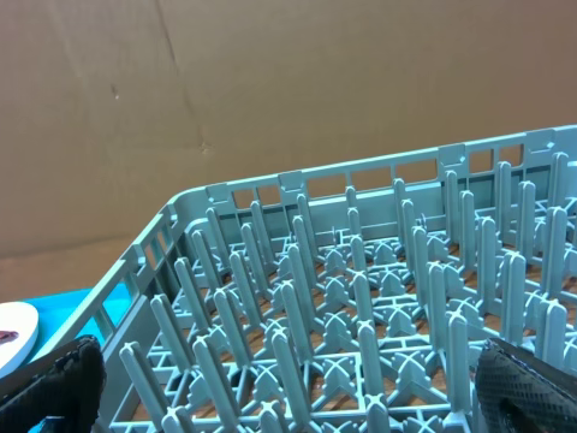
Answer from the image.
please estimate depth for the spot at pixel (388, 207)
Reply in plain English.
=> Close to 46.7 centimetres.
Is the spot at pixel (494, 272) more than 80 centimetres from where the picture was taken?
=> No.
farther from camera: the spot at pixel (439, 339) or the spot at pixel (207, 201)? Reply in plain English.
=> The more distant is the spot at pixel (207, 201).
